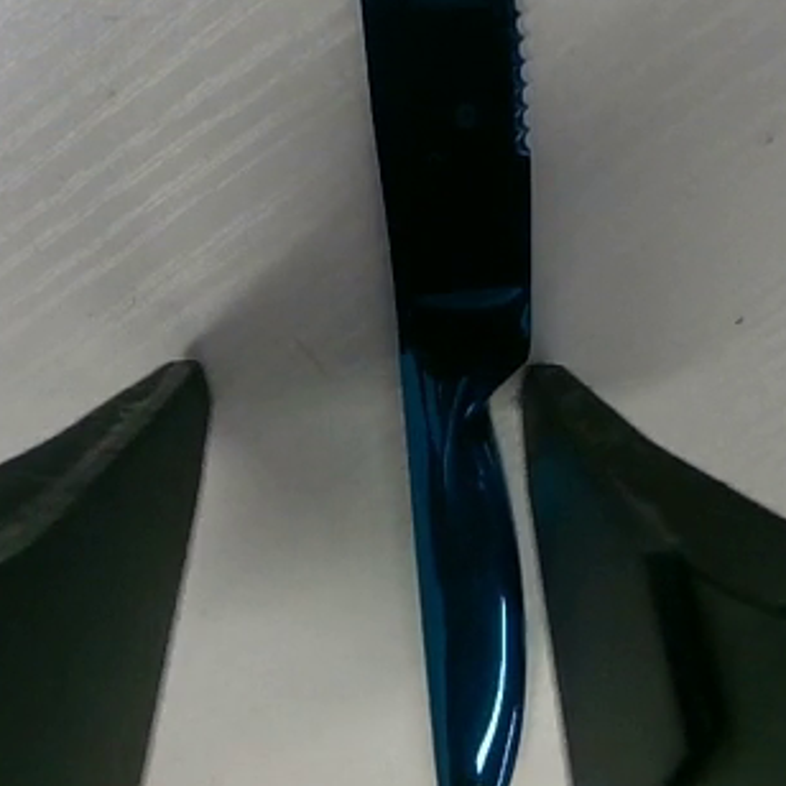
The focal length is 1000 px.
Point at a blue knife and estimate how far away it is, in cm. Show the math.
Position in the image: (435, 24)
Opposite edges: (388, 237), (530, 223)
Size in the image = √((530 - 388)² + (237 - 223)²) = 143 px
True size ≈ 1.9 cm
Distance from the camera = focal length × true size / size in the image = 1000 × 1.9 / 143 = 13.3 cm
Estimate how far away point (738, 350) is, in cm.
14.6
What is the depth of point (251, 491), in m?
0.16
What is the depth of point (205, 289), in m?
0.14
